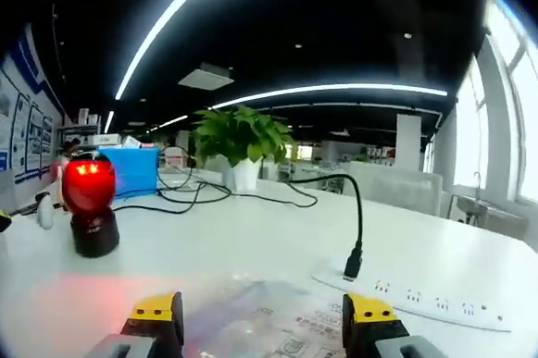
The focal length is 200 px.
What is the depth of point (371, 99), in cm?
363.3
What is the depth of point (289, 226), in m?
0.377
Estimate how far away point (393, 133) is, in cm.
445.5
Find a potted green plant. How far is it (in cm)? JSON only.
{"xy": [245, 135], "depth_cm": 59.2}
